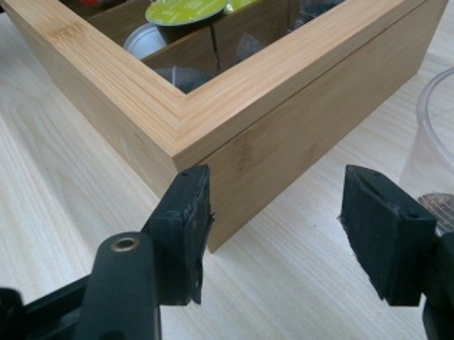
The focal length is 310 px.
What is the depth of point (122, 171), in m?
0.219
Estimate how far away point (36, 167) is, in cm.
22.6
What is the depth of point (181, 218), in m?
0.069
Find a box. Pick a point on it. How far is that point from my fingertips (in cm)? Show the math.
Where the fingertips would meet: at (274, 185), depth ~ 11.2 cm
Box: at (255, 125), depth ~ 13.5 cm
Forward = object depth - fingertip depth = 13.5 - 11.2 = 2.3 cm
Right of the fingertips ~ -0.6 cm
Down from the fingertips ~ -2.5 cm
Total distance = sqrt(forward**2 + right**2 + down**2) = sqrt(2.3**2 + (-0.6)**2 + (-2.5)**2) = 3.4 cm
